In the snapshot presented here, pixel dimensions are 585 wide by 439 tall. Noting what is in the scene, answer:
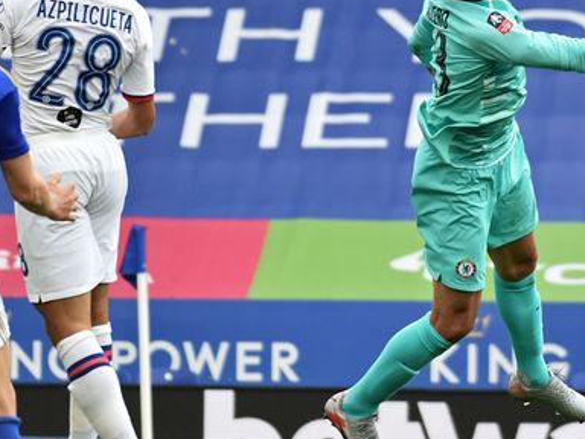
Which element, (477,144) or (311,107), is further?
(311,107)

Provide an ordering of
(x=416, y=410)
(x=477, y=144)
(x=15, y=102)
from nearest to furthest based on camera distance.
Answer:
(x=15, y=102), (x=477, y=144), (x=416, y=410)

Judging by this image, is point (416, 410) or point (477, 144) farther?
point (416, 410)

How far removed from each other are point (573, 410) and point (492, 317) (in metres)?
4.33

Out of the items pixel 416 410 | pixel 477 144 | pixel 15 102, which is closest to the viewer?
pixel 15 102

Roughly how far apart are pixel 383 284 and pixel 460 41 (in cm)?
608

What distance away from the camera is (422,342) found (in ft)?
48.5

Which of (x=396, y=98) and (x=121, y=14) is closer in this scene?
(x=121, y=14)

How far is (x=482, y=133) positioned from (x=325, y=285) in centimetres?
567

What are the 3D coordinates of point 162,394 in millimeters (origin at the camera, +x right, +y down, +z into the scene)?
(-599, 802, 19233)

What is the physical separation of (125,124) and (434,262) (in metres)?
1.19

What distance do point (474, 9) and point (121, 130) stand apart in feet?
4.42

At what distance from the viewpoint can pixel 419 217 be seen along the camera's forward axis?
1474 centimetres

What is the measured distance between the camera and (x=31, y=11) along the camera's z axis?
13657mm

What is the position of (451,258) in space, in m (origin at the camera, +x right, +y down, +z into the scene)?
(0.55, 0.13, 14.48)

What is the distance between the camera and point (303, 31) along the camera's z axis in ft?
68.2

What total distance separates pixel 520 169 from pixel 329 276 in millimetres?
5371

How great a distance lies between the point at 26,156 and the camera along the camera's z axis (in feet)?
39.8

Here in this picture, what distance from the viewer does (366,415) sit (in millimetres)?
15127

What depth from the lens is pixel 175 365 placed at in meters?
19.9

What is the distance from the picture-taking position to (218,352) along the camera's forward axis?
785 inches

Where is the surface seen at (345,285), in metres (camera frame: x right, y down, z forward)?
(0.25, 0.32, 20.09)

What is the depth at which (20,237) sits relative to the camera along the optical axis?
1390cm
